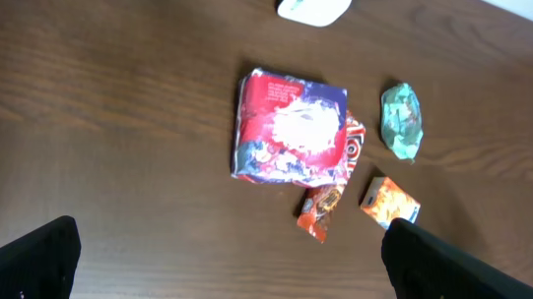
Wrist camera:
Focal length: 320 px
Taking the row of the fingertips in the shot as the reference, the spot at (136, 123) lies above it.
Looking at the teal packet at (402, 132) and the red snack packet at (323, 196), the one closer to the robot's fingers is the red snack packet.
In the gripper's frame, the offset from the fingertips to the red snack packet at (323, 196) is 4.5 inches to the right, 7.1 inches down and 9.5 inches forward.
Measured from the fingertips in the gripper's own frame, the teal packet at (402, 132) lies 9.5 inches to the right, 5.3 inches down and 12.7 inches forward.
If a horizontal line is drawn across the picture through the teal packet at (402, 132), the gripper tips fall below it.
